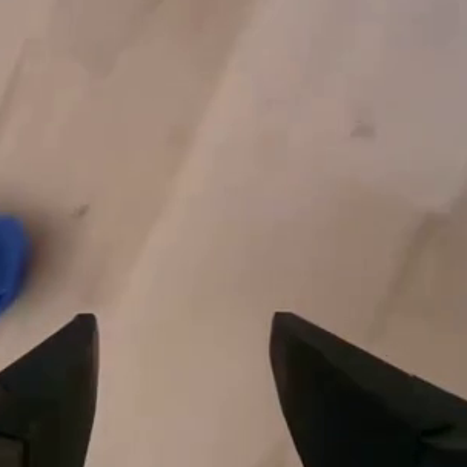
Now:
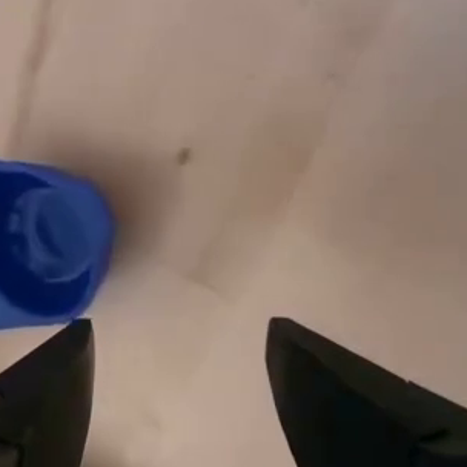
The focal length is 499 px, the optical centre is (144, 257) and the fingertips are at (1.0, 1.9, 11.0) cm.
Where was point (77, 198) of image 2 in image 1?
[8, 231]
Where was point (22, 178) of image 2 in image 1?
out of view
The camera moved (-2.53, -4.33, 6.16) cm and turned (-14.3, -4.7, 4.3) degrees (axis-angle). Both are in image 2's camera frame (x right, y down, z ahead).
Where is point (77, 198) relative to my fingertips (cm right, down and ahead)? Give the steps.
Same point in image 1: (8, 231)
Lens distortion: small
Corrected for the turn = (8, 231) rotated by (14.3, 4.7, -4.3) degrees = (40, 113)
Parallax in y = 113 − 198 = -85 px
Pixels from centre = 113 − 257 = -144 px
Depth = (focal length × move down − pixels from centre × move ahead) ÷ parallax = (499 × (-4.33) − (-144) × 6.16) ÷ (-85) = (-2160.67 − (-887.04)) ÷ (-85) = -1273.63 ÷ (-85) = 15.0 cm
Right of the camera = (x − centre x) × depth ÷ focal length = (77 − 144) × 15.0 ÷ 499 = -2.0 cm
Down from the camera = (y − centre y) × depth ÷ focal length = (198 − 257) × 15.0 ÷ 499 = -1.8 cm
From the fingertips = (right, down, depth) − fingertips = (-2.0, -1.8, 15.0) − (1.0, 1.9, 11.0) = (-3.0, -3.7, 4.0) cm
Would the fingertips close on that exact spot? no
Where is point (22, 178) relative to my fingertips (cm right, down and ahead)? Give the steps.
Same point in image 1: out of view, so can't triangulate
Depth ≈ 16.7 cm
Right of the camera = (x − centre x) × depth ÷ focal length = (22 − 144) × 16.7 ÷ 499 = -4.1 cm
Down from the camera = (y − centre y) × depth ÷ focal length = (178 − 257) × 16.7 ÷ 499 = -2.6 cm
From the fingertips = (right, down, depth) − fingertips = (-4.1, -2.6, 16.7) − (1.0, 1.9, 11.0) = (-5.1, -4.5, 5.7) cm
Would the fingertips close on that exact spot? no
